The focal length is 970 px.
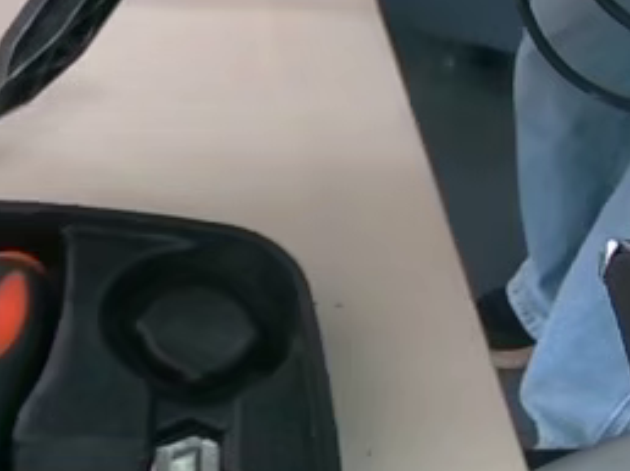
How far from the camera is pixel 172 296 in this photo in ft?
0.963

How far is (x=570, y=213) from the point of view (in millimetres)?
1037

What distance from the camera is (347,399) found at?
0.993 feet

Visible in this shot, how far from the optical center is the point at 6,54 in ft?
1.037

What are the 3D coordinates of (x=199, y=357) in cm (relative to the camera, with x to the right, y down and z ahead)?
(-3.4, 3.5, 27.9)

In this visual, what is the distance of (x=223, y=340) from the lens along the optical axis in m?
0.285

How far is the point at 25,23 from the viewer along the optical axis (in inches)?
12.38

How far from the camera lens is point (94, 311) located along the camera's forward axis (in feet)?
0.913

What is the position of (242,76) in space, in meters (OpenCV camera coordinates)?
(-0.032, -0.069, 0.417)

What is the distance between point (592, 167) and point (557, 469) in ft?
1.831

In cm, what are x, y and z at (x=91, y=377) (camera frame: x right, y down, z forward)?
(-6.2, 3.9, 26.2)

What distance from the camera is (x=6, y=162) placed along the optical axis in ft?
1.166

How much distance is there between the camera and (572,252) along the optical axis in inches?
41.97
